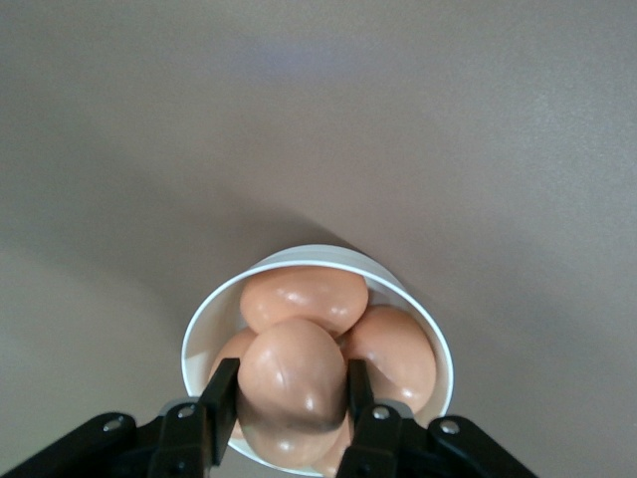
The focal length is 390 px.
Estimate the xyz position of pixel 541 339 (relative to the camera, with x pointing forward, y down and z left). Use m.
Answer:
(0.203, 0.052, -0.117)

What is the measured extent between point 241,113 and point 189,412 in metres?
0.123

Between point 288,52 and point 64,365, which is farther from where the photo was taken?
point 64,365

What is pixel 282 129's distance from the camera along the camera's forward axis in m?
0.174

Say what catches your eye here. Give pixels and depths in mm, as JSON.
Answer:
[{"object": "top egg", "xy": [291, 387], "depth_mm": 138}]

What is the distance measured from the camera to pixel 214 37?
0.162 m

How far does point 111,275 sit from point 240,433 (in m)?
0.109

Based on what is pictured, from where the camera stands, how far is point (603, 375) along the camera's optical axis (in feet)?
0.683

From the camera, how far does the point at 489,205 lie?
0.587 ft

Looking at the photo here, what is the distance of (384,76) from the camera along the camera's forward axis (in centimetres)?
16.2

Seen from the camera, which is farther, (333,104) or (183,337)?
(183,337)

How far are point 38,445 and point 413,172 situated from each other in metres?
0.306

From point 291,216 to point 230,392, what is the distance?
0.279 ft

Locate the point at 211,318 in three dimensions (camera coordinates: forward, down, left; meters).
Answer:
(0.176, 0.035, 0.050)

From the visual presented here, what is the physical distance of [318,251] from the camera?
17.7 cm

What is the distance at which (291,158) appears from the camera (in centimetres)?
17.8

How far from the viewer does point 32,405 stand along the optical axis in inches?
9.86

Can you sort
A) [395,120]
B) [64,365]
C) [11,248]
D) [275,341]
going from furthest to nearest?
[64,365]
[11,248]
[395,120]
[275,341]
